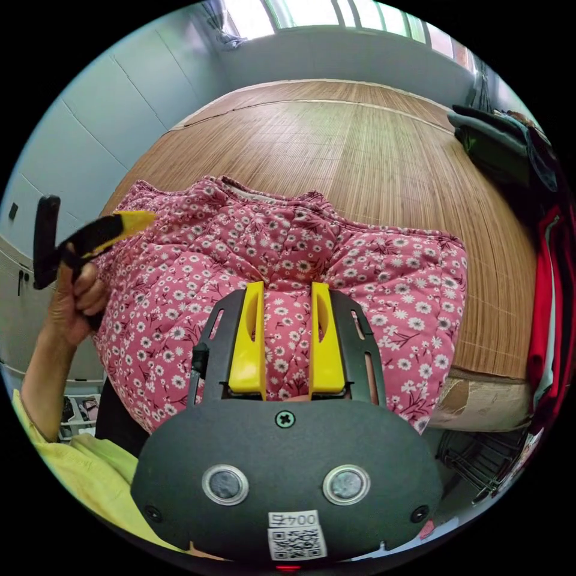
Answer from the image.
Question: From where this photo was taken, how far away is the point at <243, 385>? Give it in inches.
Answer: 2.4 in

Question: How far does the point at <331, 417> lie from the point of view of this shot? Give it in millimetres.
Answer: 44 mm

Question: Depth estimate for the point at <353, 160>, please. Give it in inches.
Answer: 9.6 in

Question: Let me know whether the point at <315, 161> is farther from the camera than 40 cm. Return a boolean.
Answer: false

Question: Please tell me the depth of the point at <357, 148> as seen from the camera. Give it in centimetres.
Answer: 25.3 cm

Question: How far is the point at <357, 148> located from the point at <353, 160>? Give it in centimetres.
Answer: 5.4 cm

